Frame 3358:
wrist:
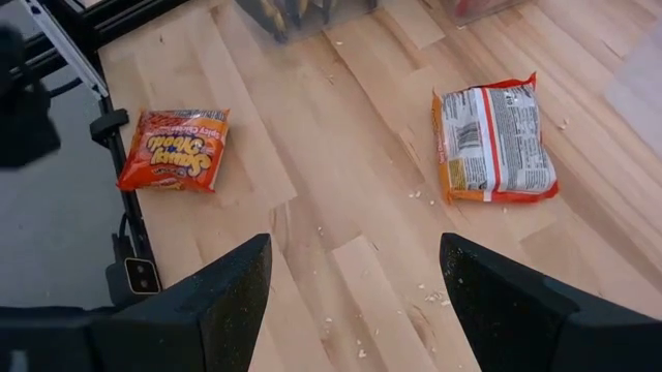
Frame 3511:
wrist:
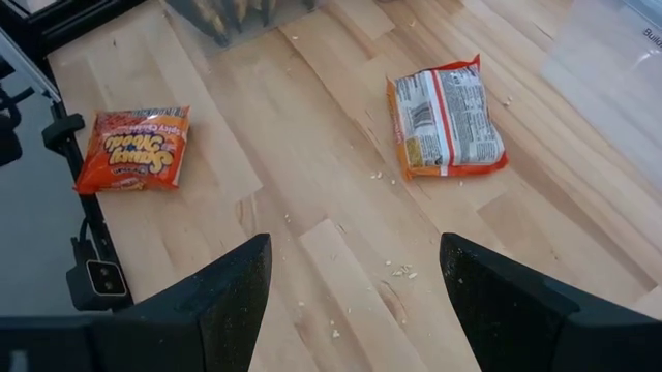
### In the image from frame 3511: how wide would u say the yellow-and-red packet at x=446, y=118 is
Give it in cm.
10.2 centimeters.

